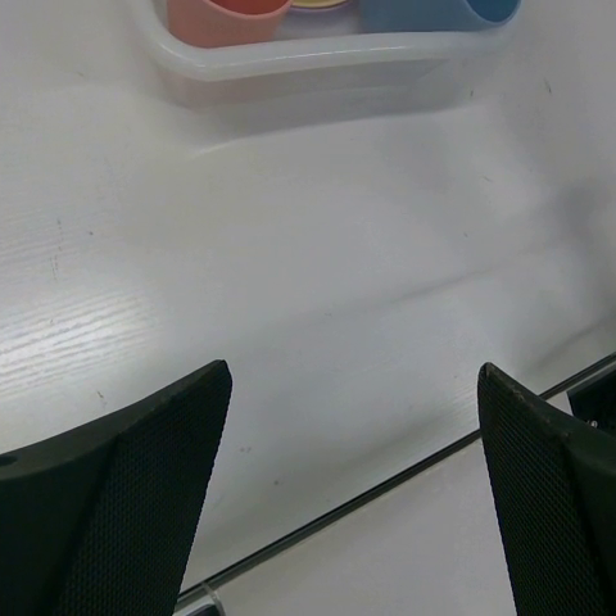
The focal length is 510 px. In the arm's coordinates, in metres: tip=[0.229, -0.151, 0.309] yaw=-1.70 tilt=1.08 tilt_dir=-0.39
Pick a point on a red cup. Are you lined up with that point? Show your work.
Red cup: pixel (198, 22)
Spot straight below the gripper: (211, 375)
Gap right in the image ≈ -0.036 m
Gap up in the image ≈ 0.223 m
Image right, in the arm's axes = (cos(yaw), sin(yaw)) = (cos(-1.70), sin(-1.70)) = (-0.129, -0.992)
Image up, in the arm's axes = (-sin(yaw), cos(yaw)) = (0.992, -0.129)
Move = gap right · image right + gap up · image up = -0.036 · (-0.129, -0.992) + 0.223 · (0.992, -0.129) = (0.226, 0.007) m
Target = tip + move = (0.229, -0.151) + (0.226, 0.007) = (0.455, -0.144) m
Distance to move = √(0.226² + 0.007²) = 0.226 m
Lined up (within 0.02 m)? 0.226 ≥ 0.02, so no
